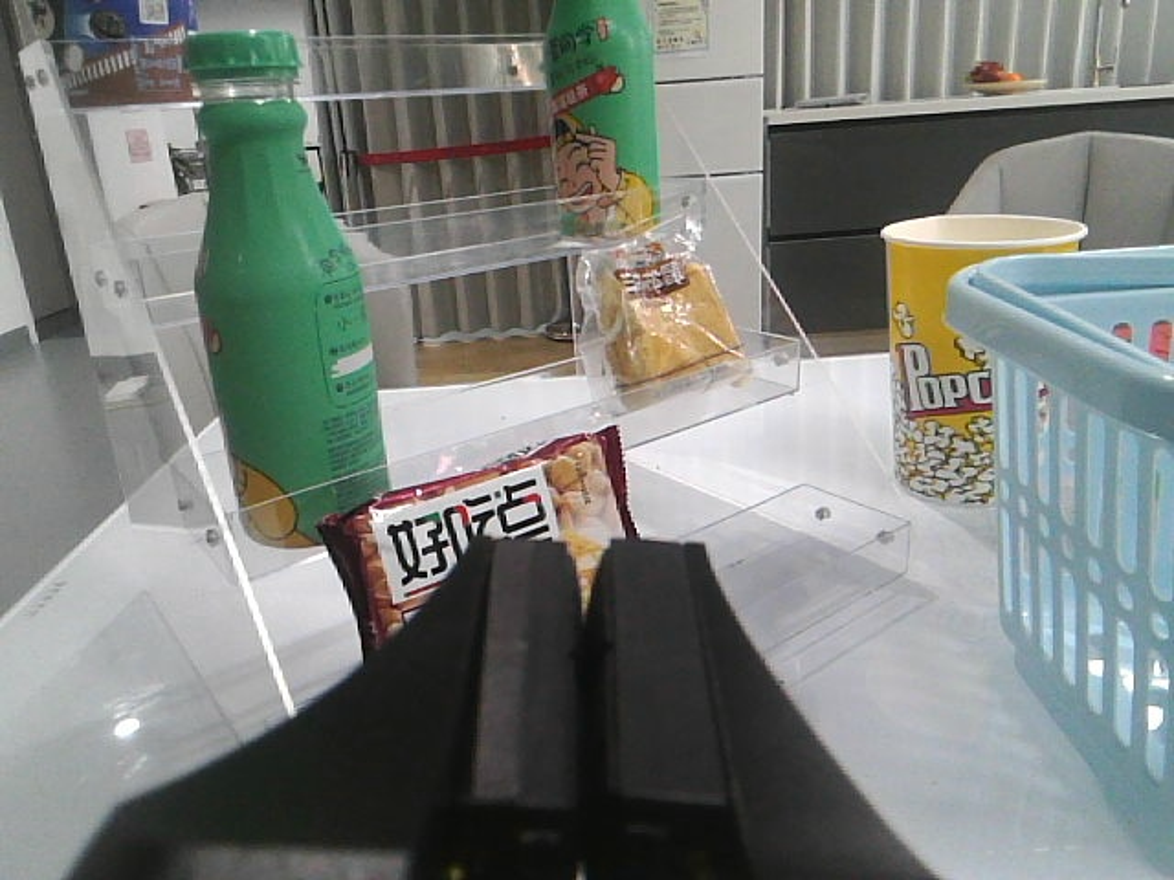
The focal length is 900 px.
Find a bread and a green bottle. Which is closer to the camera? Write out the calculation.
Bread: at (664, 316), depth: about 50.6 cm
Green bottle: at (285, 314), depth: about 34.9 cm
Compare the depths: 34.9 < 50.6
Closer: green bottle
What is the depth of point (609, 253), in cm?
51.2
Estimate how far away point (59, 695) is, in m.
0.46
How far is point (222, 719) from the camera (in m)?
0.44
